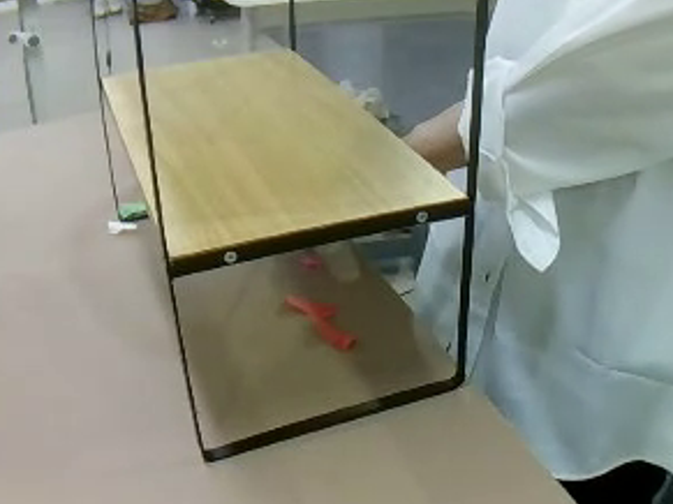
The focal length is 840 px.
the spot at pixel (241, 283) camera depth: 78 centimeters
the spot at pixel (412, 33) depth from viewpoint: 449 centimeters
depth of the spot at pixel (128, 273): 80 centimeters
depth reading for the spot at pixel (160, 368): 67 centimeters
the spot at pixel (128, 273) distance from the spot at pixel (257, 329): 17 centimeters
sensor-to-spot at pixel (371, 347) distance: 69 centimeters
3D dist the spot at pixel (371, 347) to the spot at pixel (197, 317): 16 centimeters
